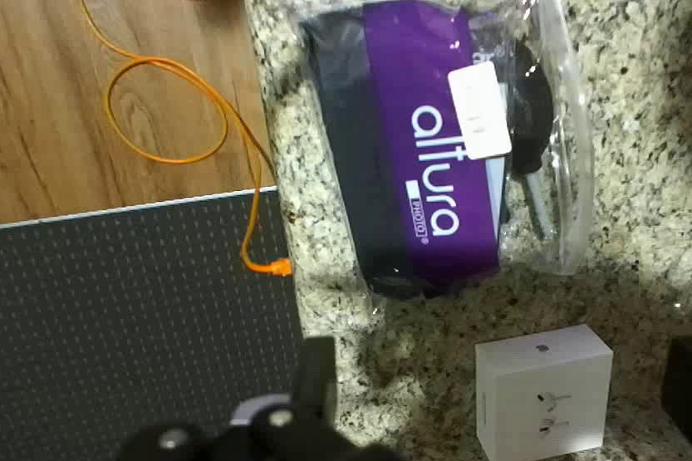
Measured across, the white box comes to 10.8 cm.
